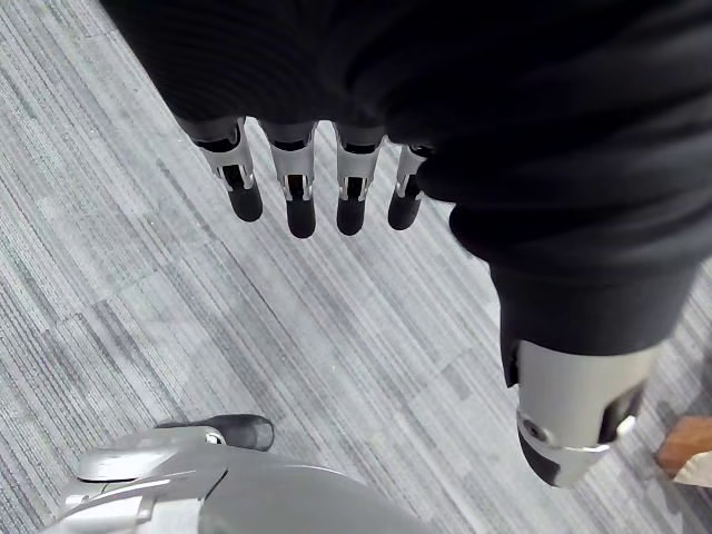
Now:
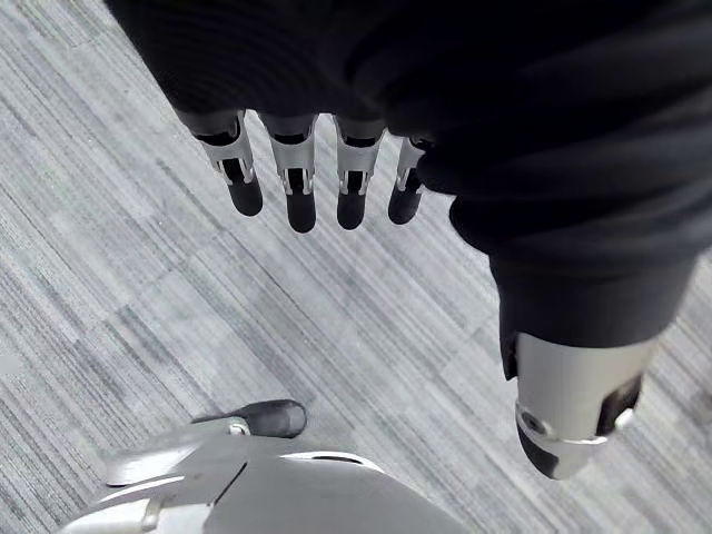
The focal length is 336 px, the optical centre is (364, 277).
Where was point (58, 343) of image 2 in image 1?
[26, 330]
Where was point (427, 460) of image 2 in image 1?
[387, 489]
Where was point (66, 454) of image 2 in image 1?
[16, 447]
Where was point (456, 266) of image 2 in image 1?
[435, 302]
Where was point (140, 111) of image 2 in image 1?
[149, 111]
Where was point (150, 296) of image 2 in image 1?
[131, 294]
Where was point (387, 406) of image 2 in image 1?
[355, 431]
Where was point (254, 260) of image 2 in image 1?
[242, 273]
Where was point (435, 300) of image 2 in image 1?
[412, 332]
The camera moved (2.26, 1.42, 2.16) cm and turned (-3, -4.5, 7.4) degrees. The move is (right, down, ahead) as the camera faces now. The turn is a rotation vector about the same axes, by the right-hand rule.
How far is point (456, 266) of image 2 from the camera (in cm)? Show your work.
Match in image 1: (435, 302)
Lens distortion: small
With the camera's turn undone = (435, 302) rotated by (3, 4.5, -7.4) degrees = (464, 273)
Shift in x = 464 − 456 = 8 px, too small to triangulate
Depth ≈ 65.5 cm
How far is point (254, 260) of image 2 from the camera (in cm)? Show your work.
Match in image 1: (242, 273)
Lens distortion: small
With the camera's turn undone = (242, 273) rotated by (3, 4.5, -7.4) degrees = (270, 269)
Shift in x = 270 − 254 = 16 px
Pixels from centre = 270 − 364 = -94 px
Depth = (focal length × move right − pixels from centre × move ahead) / shift = (336 × 2.26 − (-94) × 2.16) / 16 = (759.36 − (-203.04)) / 16 = 962.4 / 16 = 60.1 cm
